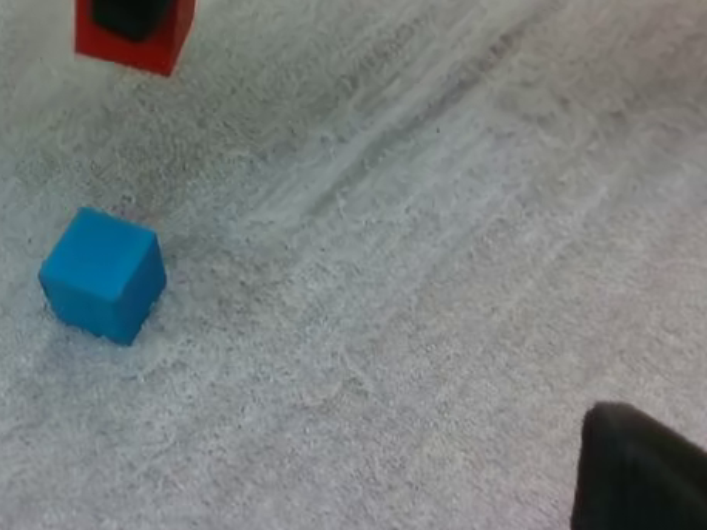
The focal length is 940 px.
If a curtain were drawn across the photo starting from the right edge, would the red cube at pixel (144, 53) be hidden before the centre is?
No.
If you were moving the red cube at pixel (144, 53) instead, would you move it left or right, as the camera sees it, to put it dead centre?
Right.
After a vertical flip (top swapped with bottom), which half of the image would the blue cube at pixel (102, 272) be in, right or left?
Left.
